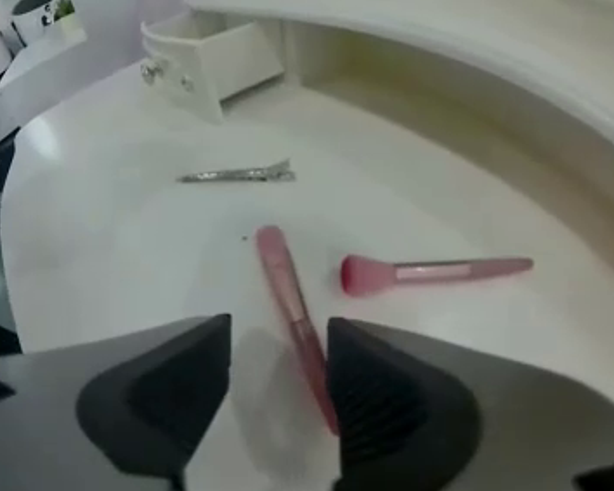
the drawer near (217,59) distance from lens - 17.0 cm
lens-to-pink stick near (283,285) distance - 13.8 cm
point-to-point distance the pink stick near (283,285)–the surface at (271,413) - 6.1 cm
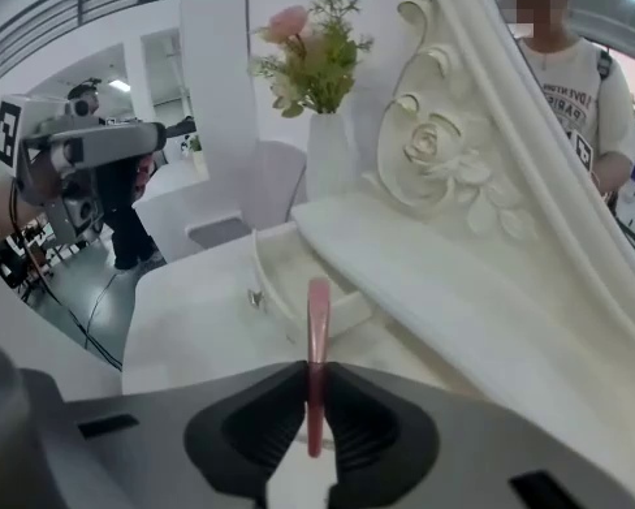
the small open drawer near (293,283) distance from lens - 27.1 cm
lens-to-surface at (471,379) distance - 9.9 cm
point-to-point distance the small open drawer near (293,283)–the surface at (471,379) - 22.6 cm
